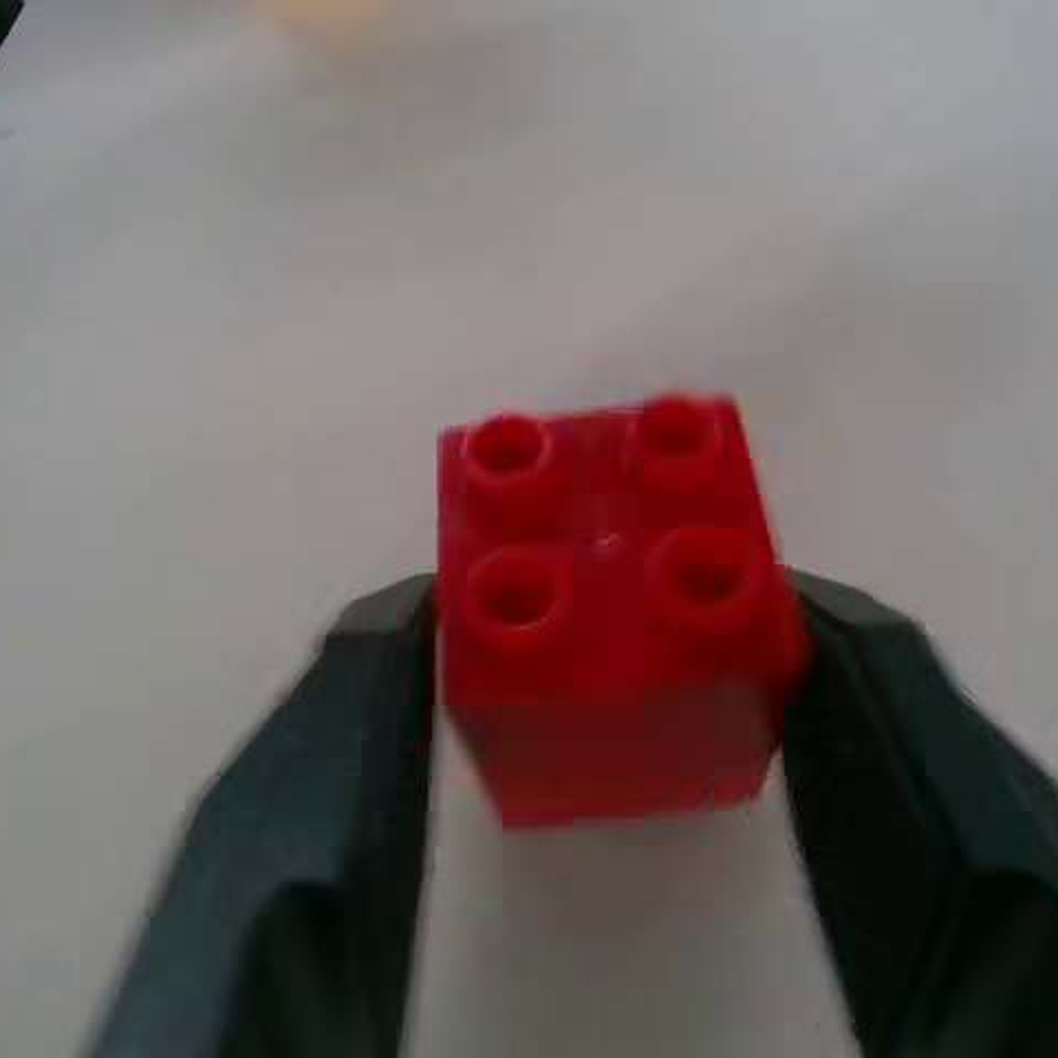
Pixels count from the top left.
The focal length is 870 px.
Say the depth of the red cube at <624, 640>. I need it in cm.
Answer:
7.8 centimeters
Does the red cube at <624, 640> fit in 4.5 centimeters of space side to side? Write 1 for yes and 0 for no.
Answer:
1
